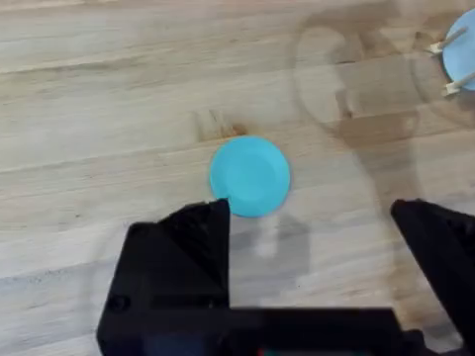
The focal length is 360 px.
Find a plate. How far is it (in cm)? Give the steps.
Position in the image: (248, 164)
Edges: (249, 136), (249, 217)
Size in pixels = 217 - 136 = 81 px
Physical size ≈ 11.4 cm
Depth = focal length · physical size / size in pixels = 360 · 11.4 / 81 = 50.7 cm
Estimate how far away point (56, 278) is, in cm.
46.9
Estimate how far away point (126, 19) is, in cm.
52.9
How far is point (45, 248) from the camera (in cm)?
47.2
